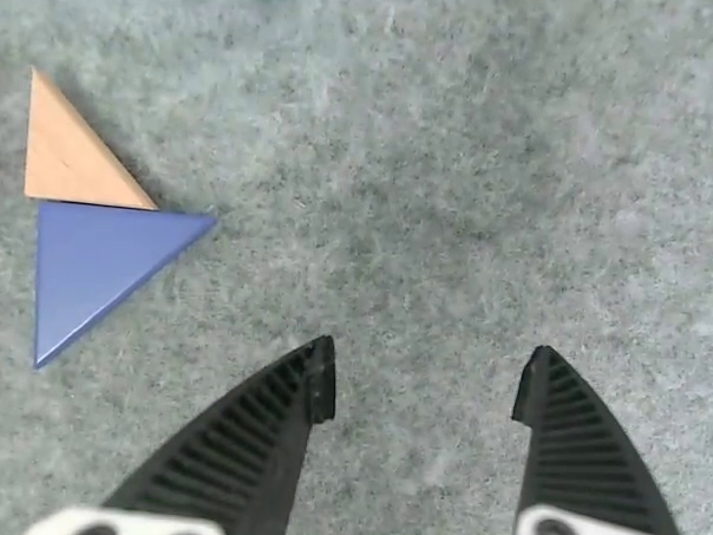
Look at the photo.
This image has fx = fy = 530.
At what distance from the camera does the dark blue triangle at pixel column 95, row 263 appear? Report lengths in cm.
I'd estimate 15.3 centimetres.
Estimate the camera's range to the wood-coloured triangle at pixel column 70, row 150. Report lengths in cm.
Roughly 14.9 centimetres.
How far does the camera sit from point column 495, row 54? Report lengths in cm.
Point column 495, row 54 sits about 16.7 centimetres away.
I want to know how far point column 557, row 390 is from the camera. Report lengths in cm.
Estimated at 10.6 centimetres.
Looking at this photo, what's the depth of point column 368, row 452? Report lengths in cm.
The depth is 17.5 centimetres.
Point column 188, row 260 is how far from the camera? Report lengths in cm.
That's 16.3 centimetres.
